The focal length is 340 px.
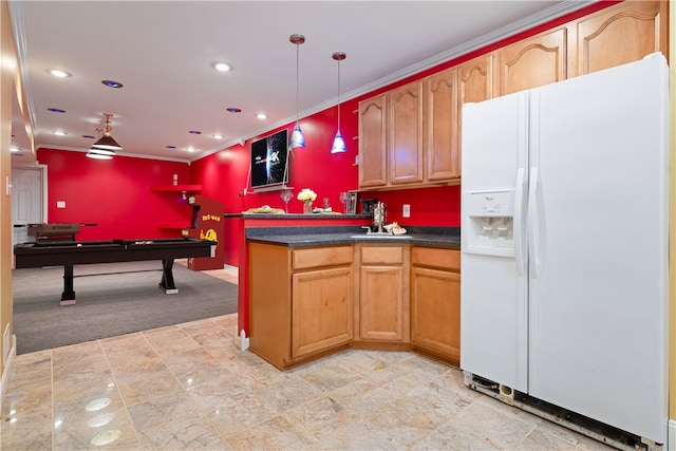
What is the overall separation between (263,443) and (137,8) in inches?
120

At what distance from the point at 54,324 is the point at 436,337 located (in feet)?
12.1

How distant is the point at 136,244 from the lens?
4195 millimetres

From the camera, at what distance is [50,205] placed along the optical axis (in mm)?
7430

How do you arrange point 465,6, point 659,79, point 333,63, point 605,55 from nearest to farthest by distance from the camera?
1. point 659,79
2. point 605,55
3. point 465,6
4. point 333,63

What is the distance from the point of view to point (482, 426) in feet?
5.90

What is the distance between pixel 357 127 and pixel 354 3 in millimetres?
1582

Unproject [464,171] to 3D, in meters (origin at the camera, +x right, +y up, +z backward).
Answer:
(0.81, 0.34, -2.19)

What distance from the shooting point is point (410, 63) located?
11.3 feet

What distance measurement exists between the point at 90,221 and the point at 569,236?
9.19 m

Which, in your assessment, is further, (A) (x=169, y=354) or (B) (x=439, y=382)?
(A) (x=169, y=354)

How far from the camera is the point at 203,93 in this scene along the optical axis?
4.32 meters

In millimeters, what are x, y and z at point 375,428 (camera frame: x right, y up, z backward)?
(194, -1050, -1774)

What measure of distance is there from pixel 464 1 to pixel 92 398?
3582 mm

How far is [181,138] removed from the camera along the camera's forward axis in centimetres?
686

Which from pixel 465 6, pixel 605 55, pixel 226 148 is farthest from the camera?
pixel 226 148

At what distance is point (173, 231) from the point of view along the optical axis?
348 inches

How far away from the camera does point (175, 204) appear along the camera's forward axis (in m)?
9.06

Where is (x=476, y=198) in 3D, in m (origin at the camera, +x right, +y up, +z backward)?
(0.86, 0.17, -2.11)

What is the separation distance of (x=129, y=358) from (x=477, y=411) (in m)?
2.50

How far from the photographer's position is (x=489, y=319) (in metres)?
2.06

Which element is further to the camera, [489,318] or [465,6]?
[465,6]

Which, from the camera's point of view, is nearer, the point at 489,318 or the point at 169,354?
the point at 489,318
